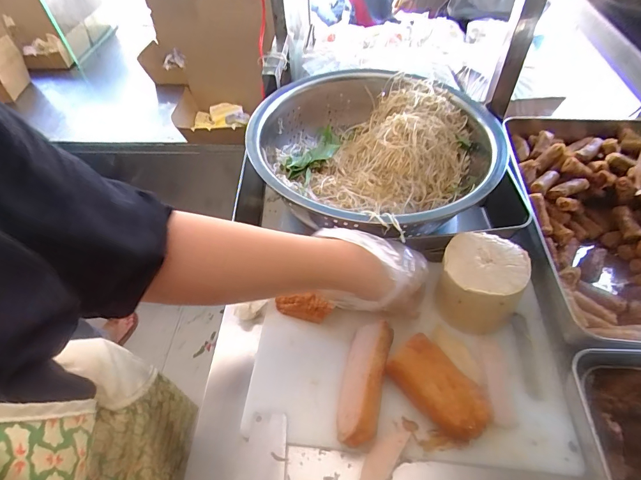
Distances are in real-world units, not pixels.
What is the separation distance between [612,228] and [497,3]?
3.594 feet

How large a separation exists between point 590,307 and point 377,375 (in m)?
0.285

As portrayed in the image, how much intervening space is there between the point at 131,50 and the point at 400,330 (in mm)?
1339

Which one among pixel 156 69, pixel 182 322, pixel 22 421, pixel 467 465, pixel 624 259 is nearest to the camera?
pixel 22 421

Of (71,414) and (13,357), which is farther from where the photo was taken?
(71,414)

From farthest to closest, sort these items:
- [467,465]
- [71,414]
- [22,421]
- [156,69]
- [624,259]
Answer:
[156,69], [624,259], [467,465], [71,414], [22,421]

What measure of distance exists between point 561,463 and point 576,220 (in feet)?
1.096

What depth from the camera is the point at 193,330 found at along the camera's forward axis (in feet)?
4.526

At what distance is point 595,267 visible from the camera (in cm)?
49.6

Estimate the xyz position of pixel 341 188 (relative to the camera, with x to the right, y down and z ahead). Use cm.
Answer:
(3.1, -7.8, 56.4)

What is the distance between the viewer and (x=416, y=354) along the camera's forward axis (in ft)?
1.309

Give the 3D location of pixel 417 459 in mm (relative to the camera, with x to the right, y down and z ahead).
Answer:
(100, 227, 385)

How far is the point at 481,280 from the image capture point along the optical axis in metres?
0.417

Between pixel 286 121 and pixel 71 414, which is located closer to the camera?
pixel 71 414

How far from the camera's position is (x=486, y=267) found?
0.425 metres

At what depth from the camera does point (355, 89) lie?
674mm

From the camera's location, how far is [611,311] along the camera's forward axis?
461mm

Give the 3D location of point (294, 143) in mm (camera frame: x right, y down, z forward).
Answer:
(-48, -177, 681)

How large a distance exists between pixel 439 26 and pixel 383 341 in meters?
0.871

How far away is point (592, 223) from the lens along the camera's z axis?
1.787 feet

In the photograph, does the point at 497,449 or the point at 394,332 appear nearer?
the point at 497,449

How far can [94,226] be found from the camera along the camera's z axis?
235mm

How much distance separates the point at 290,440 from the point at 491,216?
0.461 meters
